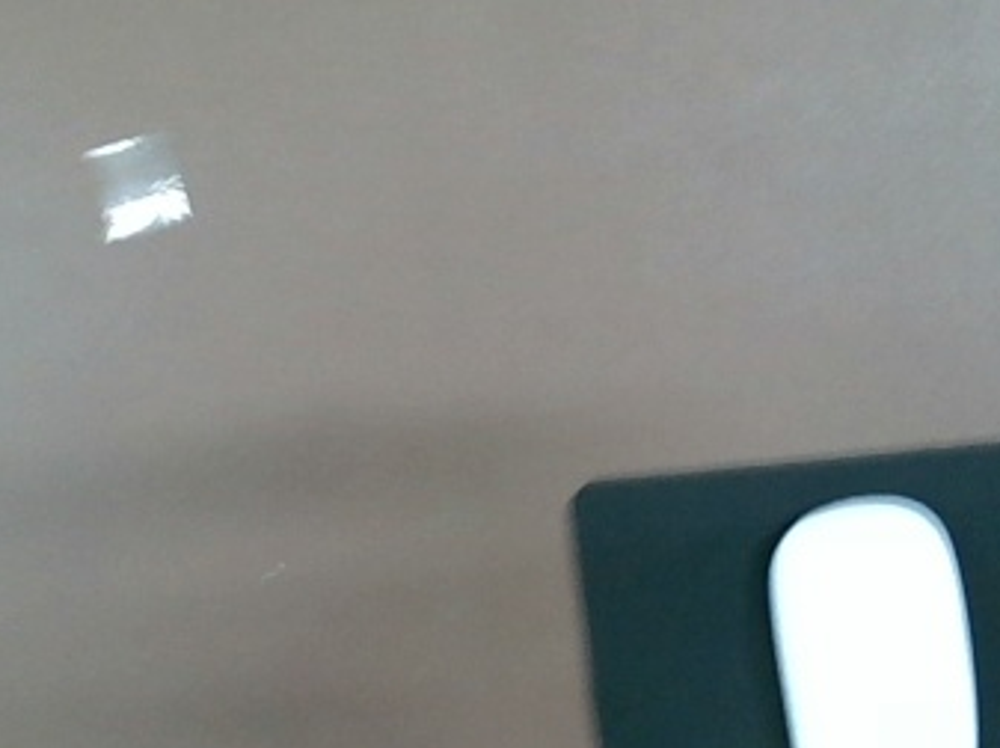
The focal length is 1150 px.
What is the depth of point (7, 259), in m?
0.39
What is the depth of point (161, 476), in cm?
40.0
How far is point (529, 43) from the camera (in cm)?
35.0
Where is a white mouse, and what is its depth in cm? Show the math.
Location: (864, 574)
Endpoints: (782, 678), (970, 651)
Size in the image = sqrt((970 - 782)^2 + (678 - 651)^2) = 190 px
Actual size: about 6.1 cm
Depth = focal length * actual size / size in the image = 1150 * 6.1 / 190 = 36.9 cm
